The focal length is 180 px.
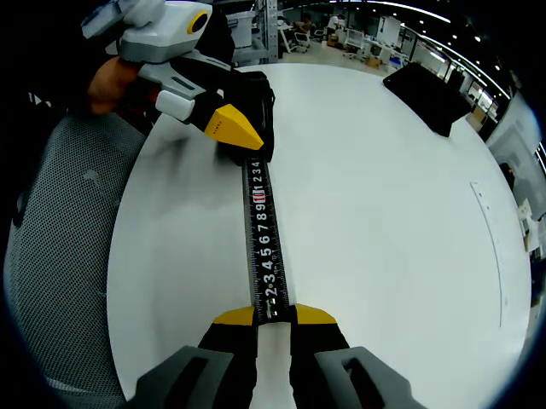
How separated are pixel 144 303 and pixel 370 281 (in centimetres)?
20.7

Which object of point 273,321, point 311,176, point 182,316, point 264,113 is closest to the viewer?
point 273,321

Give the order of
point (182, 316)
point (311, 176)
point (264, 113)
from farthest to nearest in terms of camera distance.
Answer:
point (311, 176) → point (264, 113) → point (182, 316)

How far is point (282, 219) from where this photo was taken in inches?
6.29

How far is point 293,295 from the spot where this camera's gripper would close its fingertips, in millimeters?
10

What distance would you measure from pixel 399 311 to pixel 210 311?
161 mm

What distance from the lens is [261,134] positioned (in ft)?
0.525

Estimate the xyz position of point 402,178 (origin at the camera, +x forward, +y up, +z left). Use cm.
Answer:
(17.7, 4.6, -15.4)

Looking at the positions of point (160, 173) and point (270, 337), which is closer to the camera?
point (270, 337)

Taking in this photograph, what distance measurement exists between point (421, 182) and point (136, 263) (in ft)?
1.127

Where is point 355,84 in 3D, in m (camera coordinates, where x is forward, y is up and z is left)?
(0.303, 0.301, -0.182)

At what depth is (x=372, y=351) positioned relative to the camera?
101mm

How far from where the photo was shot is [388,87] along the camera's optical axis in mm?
312

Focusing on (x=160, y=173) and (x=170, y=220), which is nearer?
(x=170, y=220)

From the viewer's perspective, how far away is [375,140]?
20.5 cm

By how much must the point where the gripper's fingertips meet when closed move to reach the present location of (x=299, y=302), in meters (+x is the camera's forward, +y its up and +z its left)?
(0.002, -0.005, -0.014)

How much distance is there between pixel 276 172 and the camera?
184 mm

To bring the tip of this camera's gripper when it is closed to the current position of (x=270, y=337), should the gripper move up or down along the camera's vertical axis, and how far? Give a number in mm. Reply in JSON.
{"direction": "down", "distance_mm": 28}

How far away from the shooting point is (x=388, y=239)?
0.146m

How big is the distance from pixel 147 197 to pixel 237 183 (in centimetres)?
11.7

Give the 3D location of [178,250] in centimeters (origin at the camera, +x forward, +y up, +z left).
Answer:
(14.8, -3.2, 9.0)

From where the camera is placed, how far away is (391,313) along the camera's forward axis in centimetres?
11.4

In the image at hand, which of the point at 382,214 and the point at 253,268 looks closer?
the point at 253,268

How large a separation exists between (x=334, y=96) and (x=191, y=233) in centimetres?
32.0

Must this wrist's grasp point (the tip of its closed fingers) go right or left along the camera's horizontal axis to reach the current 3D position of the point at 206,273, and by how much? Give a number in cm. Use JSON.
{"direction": "left", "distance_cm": 6.2}

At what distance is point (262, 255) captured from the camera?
0.396 feet

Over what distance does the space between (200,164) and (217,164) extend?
0.022 metres
